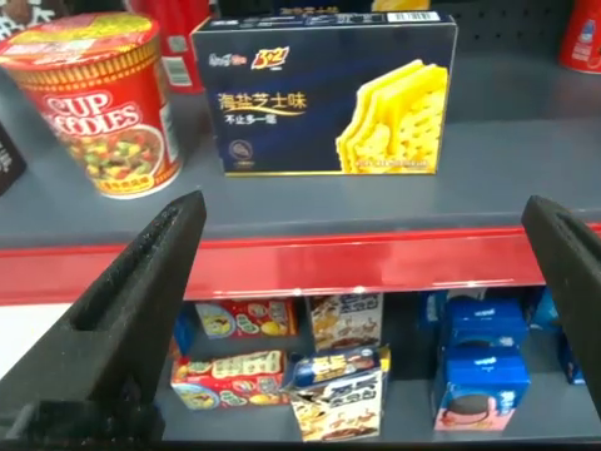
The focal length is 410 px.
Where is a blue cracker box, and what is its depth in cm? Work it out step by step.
Pixel: (327, 82)
Opposite edges: (206, 94), (448, 92)
Apparent span = √((448 - 206)² + (94 - 92)²) = 242 px
Physical span ≈ 15.5 cm
Depth = focal length · physical span / apparent span = 410 · 15.5 / 242 = 26.3 cm
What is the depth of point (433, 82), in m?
0.256
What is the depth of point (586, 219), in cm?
27.3
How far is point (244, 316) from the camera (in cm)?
63.7
